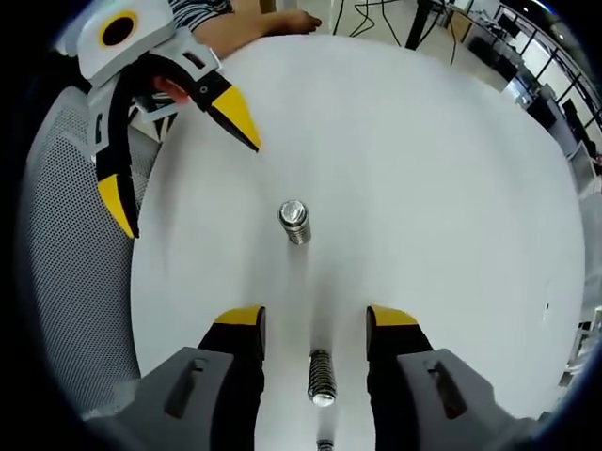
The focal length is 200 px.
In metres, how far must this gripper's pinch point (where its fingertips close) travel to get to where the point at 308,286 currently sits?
0.022

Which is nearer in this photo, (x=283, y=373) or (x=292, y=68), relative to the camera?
(x=283, y=373)

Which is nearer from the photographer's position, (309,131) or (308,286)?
(308,286)

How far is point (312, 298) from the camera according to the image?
137 mm

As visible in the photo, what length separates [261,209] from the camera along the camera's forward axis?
0.156 metres

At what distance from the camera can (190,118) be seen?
19.4 centimetres

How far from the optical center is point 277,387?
0.381 ft

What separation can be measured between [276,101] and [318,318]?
0.218 meters

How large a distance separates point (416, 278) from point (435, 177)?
10.0cm

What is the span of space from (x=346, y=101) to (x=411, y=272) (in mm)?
184

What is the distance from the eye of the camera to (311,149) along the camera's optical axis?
0.560 ft

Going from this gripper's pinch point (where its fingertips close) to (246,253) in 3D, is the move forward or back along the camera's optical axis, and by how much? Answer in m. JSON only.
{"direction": "forward", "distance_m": 0.022}

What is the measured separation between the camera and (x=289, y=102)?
0.621 ft

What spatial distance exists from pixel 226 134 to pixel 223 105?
0.269 feet

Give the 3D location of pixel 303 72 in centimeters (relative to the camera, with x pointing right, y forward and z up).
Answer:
(-0.7, 20.6, 19.6)

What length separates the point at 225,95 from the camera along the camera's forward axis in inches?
4.11

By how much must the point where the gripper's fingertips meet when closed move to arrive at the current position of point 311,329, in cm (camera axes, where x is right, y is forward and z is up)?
(-0.2, 0.5, -1.6)

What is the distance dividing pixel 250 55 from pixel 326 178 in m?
0.269

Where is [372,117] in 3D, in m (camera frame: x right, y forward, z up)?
(0.067, 0.182, 0.111)

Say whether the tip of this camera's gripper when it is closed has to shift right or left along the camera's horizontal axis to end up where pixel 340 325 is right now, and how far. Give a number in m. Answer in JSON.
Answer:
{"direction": "right", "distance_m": 0.020}

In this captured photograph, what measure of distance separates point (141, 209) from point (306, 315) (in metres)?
0.202

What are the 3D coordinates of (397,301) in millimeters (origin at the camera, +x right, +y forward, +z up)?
(68, 134, -60)

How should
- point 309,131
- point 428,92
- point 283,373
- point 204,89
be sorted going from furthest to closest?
point 428,92, point 309,131, point 283,373, point 204,89

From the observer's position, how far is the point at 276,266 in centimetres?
14.4

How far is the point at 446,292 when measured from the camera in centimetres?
13.4

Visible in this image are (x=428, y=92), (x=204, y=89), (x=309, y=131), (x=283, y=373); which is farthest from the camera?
(x=428, y=92)

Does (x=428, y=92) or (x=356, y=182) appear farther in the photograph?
(x=428, y=92)
